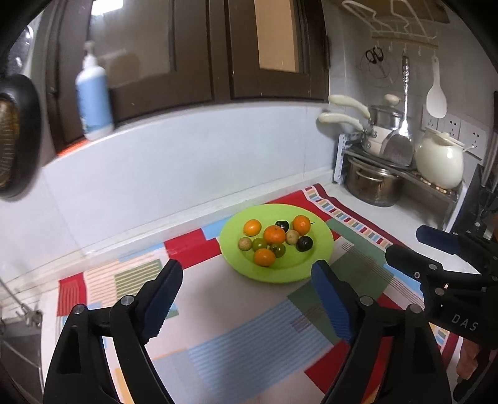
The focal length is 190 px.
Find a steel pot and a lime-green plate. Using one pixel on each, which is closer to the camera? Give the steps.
Steel pot: pixel (372, 184), depth ~ 42.7 cm
Lime-green plate: pixel (293, 267), depth ~ 30.5 cm
Compare the depths: 30.5 < 42.7
Closer to the camera: lime-green plate
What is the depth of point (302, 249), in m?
0.33
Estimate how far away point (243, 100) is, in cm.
38.2
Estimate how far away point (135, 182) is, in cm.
29.5
